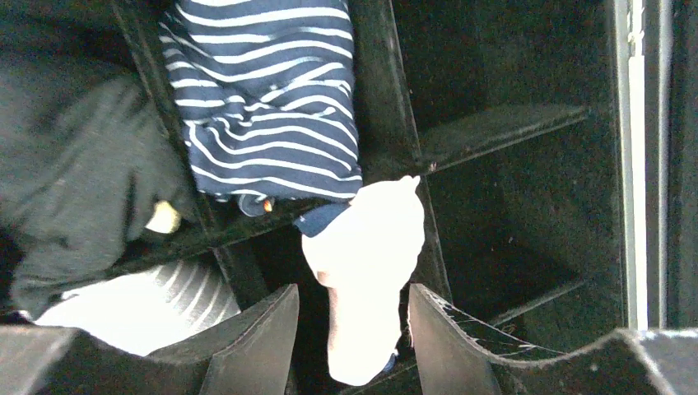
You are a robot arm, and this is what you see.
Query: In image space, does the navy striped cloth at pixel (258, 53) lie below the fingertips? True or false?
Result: false
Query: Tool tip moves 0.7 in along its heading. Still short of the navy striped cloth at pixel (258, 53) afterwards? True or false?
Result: true
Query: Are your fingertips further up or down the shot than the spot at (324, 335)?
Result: up
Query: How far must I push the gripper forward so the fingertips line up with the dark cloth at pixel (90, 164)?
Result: 0.2 in
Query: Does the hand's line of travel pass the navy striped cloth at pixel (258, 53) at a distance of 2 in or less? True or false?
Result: false
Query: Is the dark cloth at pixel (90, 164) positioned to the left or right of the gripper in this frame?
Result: left
